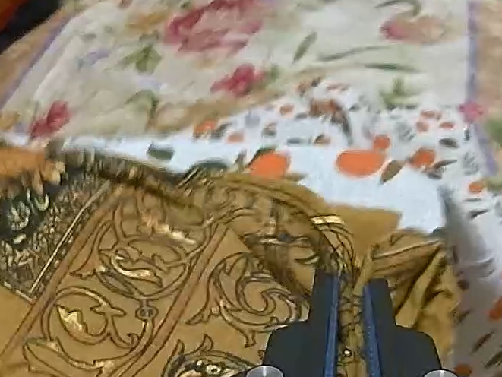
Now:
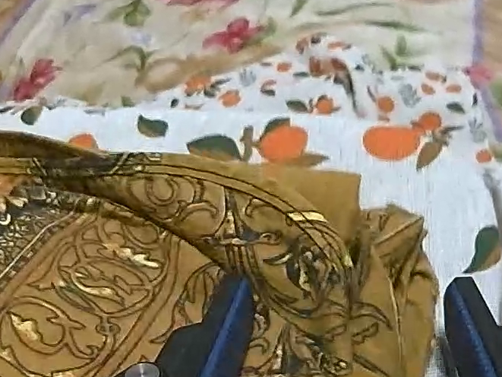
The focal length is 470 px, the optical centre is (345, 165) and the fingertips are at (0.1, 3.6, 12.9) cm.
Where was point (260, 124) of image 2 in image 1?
[252, 151]
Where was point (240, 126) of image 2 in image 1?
[235, 153]
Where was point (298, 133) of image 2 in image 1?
[282, 157]
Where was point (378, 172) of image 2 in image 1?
[348, 187]
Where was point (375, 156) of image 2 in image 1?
[345, 174]
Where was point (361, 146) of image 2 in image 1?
[333, 166]
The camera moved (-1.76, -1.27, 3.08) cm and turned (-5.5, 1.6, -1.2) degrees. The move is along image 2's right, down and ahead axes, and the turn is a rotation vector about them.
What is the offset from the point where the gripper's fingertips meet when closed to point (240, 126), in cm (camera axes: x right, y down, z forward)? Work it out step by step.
Match in image 1: (235, 153)
Lens distortion: small
Without the rotation = (235, 153) rotated by (5.5, -1.6, 1.2) degrees = (221, 105)
Shift in y = 105 - 126 = -21 px
Pixels from centre = 105 - 165 = -60 px
Depth = (focal length * move down - pixels from centre * move ahead) / shift = (470 * (-1.27) - (-60) * 3.08) / (-21) = (-596.9 - (-184.8)) / (-21) = -412.1 / (-21) = 19.6 cm
Right of the camera = (x - centre x) * depth / focal length = (240 - 345) * 19.6 / 470 = -4.4 cm
Down from the camera = (y - centre y) * depth / focal length = (126 - 165) * 19.6 / 470 = -1.6 cm
From the fingertips = (right, down, depth) - fingertips = (-4.4, -1.6, 19.6) - (0.1, 3.6, 12.9) = (-4.5, -5.2, 6.7) cm
Between the fingers? no
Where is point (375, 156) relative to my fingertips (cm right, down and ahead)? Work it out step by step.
Match in image 1: (345, 174)
Lens distortion: small
Without the rotation = (345, 174) rotated by (5.5, -1.6, 1.2) degrees = (332, 129)
Shift in x = 332 - 375 = -43 px
Pixels from centre = 332 - 345 = -13 px
Depth = (focal length * move right - pixels from centre * move ahead) / shift = (470 * (-1.76) - (-13) * 3.08) / (-43) = (-827.2 - (-40.04)) / (-43) = -787.16 / (-43) = 18.3 cm
Right of the camera = (x - centre x) * depth / focal length = (375 - 345) * 18.3 / 470 = 1.2 cm
Down from the camera = (y - centre y) * depth / focal length = (156 - 165) * 18.3 / 470 = -0.4 cm
From the fingertips = (right, down, depth) - fingertips = (1.2, -0.4, 18.3) - (0.1, 3.6, 12.9) = (1.1, -4.0, 5.4) cm
Between the fingers? no
